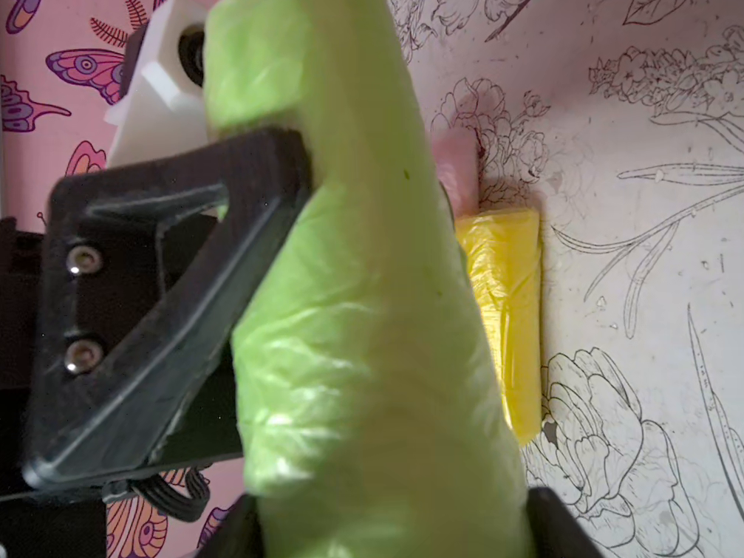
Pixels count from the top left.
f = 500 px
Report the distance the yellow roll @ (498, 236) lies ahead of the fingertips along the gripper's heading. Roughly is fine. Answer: 216 millimetres.
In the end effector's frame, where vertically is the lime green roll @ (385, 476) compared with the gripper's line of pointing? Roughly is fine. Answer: Up: 20 millimetres.
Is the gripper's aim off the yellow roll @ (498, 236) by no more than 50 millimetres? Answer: No.
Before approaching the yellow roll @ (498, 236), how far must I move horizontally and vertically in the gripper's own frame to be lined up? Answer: Right: 63 millimetres, then down: 51 millimetres.
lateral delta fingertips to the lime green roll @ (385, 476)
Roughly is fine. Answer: Left: 2 millimetres.
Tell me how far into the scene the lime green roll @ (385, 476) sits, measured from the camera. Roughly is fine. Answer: 79 millimetres.
